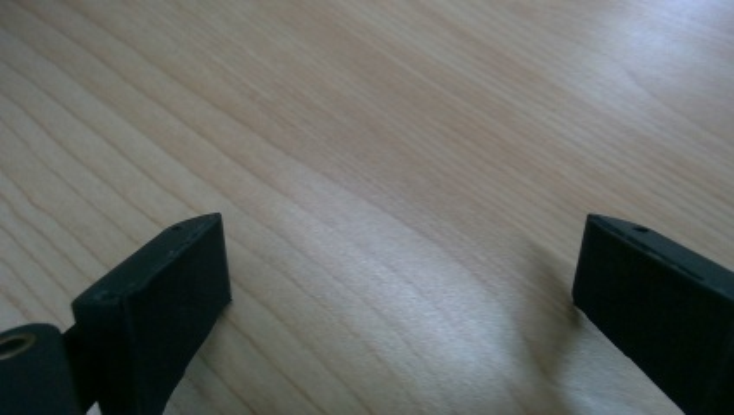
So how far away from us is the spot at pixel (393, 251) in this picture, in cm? 10.3
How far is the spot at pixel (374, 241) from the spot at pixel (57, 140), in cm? 10.2
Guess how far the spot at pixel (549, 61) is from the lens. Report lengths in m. 0.131
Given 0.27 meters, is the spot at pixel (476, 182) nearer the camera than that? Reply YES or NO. YES
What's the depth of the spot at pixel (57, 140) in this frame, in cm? 11.4
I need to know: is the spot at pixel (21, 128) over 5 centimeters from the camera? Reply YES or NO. YES
